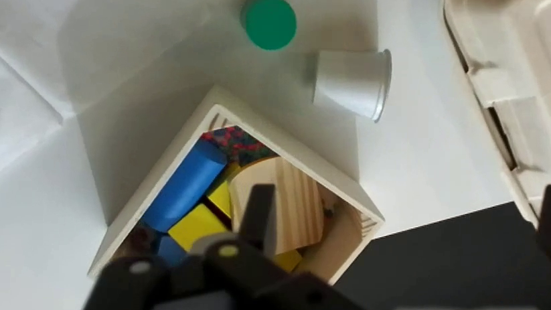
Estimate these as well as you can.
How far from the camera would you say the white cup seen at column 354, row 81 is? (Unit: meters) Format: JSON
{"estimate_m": 0.303}
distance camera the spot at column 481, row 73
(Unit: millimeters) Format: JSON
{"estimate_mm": 305}
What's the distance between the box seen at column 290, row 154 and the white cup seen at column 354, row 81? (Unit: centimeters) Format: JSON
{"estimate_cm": 6.2}
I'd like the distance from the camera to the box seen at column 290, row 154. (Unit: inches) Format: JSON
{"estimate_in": 11.4}
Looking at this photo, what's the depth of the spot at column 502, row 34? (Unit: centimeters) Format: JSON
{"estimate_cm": 27.5}
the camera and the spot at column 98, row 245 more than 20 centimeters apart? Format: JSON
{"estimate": true}
